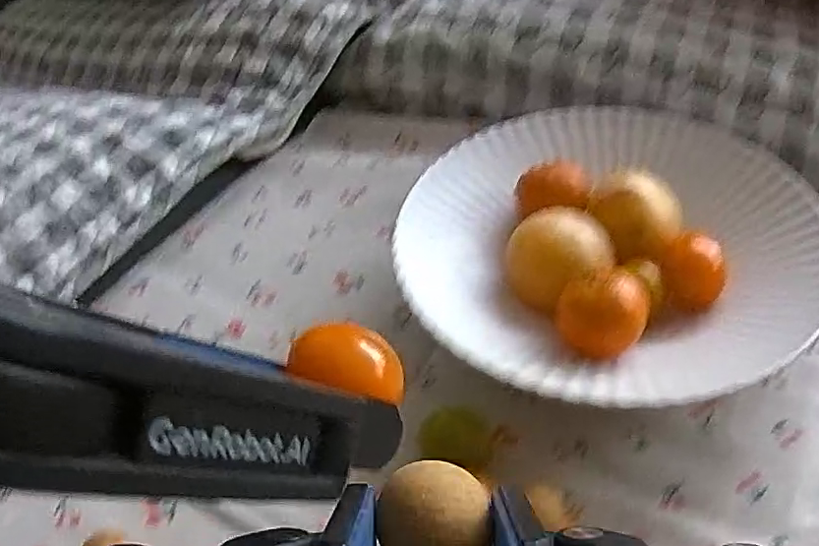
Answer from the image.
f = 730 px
Prompt: Which way must the camera pan, left or right, for the orange fruit located at (604, 311) to leave the frame without ever passing the middle?
Response: left

Prompt: One statement says the orange fruit located at (604, 311) is right of the image centre; another says it is left. Which should be accepted, the second or the first?
Response: the first

Prompt: If the image were mistakenly rotated 180 degrees, which side of centre would the white plate located at (779, 236) land on, right or left?
Response: left

